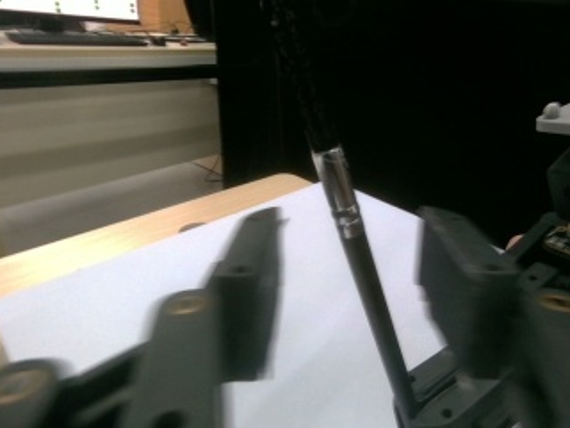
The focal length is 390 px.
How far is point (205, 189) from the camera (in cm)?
207.5
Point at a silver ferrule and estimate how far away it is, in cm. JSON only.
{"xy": [330, 163], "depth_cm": 7.9}
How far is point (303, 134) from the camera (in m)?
1.469
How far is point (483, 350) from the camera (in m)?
0.077
